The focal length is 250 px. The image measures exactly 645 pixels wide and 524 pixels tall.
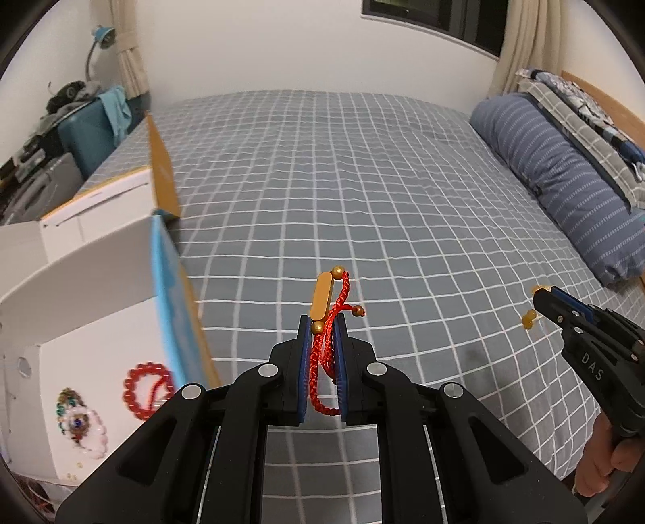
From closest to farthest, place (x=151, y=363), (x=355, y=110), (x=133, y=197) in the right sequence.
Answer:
(x=151, y=363) < (x=133, y=197) < (x=355, y=110)

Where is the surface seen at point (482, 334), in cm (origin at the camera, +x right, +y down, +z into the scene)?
(20.9, 8.9, 26.2)

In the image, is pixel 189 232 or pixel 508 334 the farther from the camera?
pixel 189 232

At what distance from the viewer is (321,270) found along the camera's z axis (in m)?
0.323

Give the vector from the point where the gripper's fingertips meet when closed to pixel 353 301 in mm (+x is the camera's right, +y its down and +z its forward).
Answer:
(39, 9, 163)

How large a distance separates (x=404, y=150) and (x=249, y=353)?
0.656m

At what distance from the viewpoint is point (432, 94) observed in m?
0.852

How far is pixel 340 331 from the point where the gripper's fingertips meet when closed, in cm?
3.3

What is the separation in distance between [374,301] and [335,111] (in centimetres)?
74.8

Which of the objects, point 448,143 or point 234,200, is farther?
point 448,143

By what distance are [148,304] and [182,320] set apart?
137 mm

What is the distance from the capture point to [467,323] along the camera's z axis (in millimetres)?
273

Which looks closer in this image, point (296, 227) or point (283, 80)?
point (296, 227)

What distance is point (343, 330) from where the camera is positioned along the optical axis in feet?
0.328

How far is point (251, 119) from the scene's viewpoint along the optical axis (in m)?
0.699

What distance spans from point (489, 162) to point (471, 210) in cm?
41.5

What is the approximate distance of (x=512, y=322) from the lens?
0.273 m

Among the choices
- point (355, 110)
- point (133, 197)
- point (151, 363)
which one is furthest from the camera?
point (355, 110)

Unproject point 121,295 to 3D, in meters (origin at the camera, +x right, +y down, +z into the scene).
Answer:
(-0.252, 0.038, 0.237)

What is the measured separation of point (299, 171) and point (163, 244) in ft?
1.213

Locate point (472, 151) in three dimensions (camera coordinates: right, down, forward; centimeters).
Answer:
(55.0, -41.1, 70.6)

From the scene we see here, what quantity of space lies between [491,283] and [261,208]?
0.398m

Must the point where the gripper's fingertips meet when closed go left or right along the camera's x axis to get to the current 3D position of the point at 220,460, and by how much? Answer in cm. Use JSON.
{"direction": "left", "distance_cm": 2.2}

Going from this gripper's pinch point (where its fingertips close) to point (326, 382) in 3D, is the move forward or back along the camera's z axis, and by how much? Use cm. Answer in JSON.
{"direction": "forward", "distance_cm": 9.8}

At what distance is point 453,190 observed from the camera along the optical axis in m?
0.515

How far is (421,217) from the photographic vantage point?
42.4 cm

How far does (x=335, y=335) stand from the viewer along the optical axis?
0.099 metres
